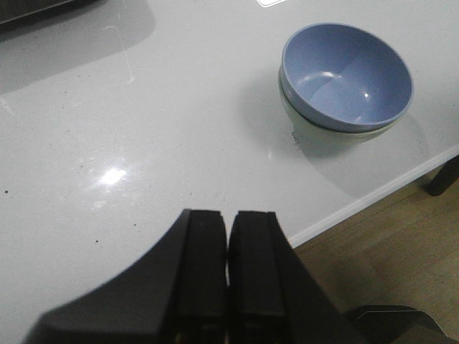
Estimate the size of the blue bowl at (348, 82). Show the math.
Real size ≈ 12.9 cm
Edges: (282, 58), (410, 100)
Size in pixels = sqrt((410 - 282)^2 + (100 - 58)^2) = 135 px
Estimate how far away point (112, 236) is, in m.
0.344
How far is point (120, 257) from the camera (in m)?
0.333
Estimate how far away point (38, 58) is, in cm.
46.4
